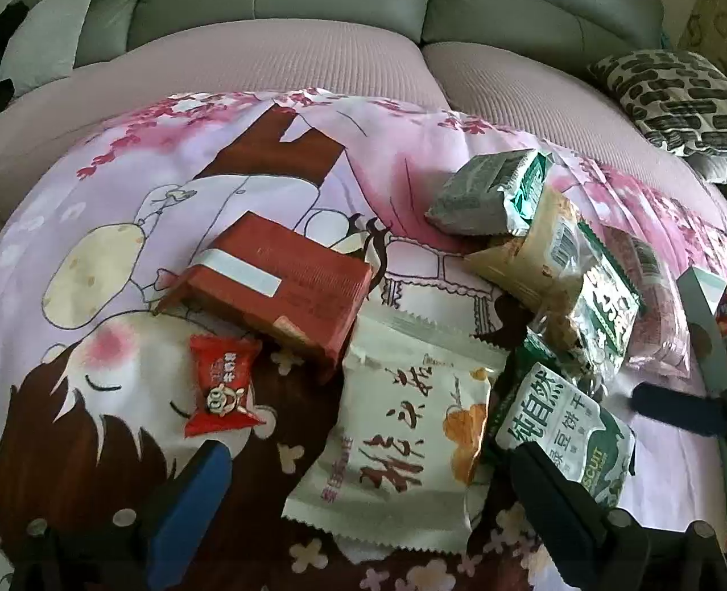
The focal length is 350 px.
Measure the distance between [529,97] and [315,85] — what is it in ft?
0.97

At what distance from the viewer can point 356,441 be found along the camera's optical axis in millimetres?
104

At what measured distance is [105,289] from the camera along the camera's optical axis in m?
0.13

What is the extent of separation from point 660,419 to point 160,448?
22.8 centimetres

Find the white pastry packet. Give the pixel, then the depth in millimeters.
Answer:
[399,439], 105 millimeters

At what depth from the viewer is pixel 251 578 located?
8.3 centimetres

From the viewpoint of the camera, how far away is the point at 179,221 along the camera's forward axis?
159 millimetres

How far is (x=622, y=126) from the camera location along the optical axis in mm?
425

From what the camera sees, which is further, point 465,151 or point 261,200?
point 465,151

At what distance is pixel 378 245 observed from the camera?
0.17 metres

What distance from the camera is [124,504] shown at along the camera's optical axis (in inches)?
3.42

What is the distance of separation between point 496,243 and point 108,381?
187 millimetres

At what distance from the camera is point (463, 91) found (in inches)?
17.08

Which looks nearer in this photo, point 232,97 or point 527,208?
point 527,208

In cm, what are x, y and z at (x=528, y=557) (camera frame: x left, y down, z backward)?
(-6.5, 9.8, -9.6)

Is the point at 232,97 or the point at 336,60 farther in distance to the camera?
the point at 336,60

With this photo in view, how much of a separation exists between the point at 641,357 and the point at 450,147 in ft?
0.64

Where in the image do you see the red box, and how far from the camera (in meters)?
(279,291), 0.126 meters

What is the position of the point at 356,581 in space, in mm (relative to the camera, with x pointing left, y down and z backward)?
(3, 94, -88)
